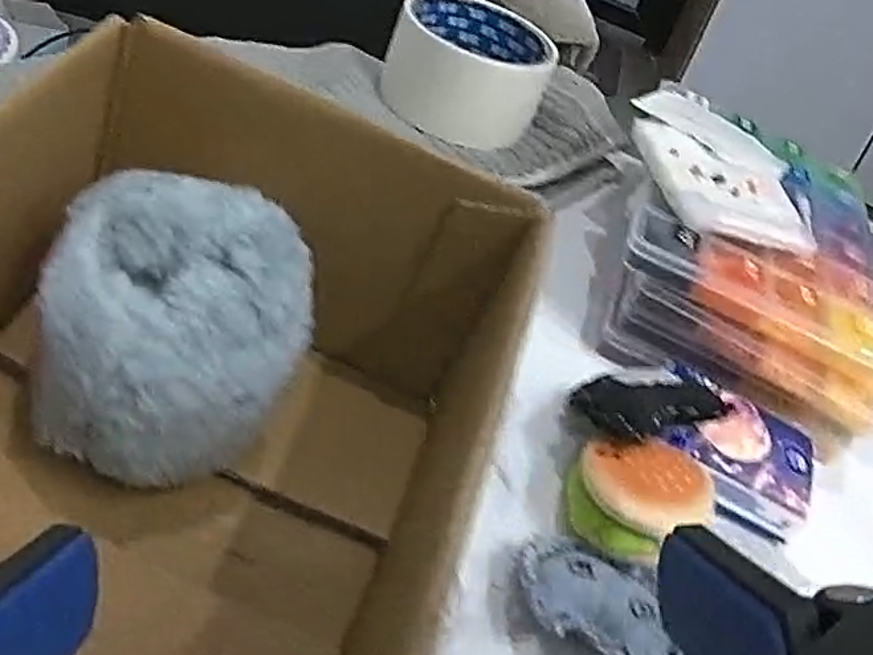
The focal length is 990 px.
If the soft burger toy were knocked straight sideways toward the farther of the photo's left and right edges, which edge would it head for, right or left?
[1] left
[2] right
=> [1] left
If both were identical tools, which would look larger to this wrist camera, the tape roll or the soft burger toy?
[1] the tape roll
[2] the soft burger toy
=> [2] the soft burger toy
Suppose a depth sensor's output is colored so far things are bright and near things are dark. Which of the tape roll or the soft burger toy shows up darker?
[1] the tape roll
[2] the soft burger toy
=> [2] the soft burger toy
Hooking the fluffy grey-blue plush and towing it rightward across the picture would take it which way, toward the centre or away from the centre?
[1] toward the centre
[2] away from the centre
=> [1] toward the centre
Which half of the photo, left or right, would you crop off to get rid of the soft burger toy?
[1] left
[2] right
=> [2] right
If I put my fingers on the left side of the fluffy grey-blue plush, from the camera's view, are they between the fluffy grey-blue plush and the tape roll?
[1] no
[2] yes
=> [1] no
